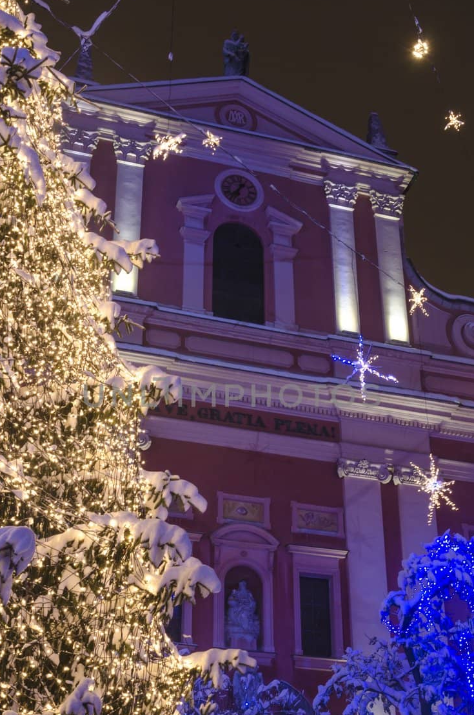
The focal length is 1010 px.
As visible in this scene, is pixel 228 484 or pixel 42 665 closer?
pixel 42 665

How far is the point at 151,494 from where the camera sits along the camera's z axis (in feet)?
25.8

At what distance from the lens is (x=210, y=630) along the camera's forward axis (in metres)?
17.2

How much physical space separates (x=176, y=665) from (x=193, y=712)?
6.62 m

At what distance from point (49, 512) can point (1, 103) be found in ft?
9.22

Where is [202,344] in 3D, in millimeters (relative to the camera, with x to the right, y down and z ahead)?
(-691, -261, 20001)

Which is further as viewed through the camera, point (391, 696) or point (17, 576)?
point (391, 696)

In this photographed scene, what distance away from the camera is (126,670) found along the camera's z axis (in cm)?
707

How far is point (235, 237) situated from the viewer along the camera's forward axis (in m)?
21.6

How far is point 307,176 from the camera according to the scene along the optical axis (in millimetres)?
22666

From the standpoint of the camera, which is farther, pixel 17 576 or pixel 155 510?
pixel 155 510

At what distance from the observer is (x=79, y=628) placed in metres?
6.70

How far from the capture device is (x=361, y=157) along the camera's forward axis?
23.1m

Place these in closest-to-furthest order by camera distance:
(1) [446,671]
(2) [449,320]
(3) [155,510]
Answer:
(3) [155,510], (1) [446,671], (2) [449,320]

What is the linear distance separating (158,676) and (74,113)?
1607cm

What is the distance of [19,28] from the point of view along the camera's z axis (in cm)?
726

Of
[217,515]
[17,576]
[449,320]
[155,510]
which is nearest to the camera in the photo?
[17,576]

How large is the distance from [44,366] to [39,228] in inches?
42.0

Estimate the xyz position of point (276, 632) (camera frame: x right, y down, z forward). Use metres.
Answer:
(0.71, 4.86, 17.61)

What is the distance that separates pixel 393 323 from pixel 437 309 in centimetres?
153

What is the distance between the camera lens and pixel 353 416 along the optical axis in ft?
66.1

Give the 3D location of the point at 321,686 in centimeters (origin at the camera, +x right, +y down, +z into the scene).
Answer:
(126, 491, 1483)

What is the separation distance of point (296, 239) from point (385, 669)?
34.6 feet
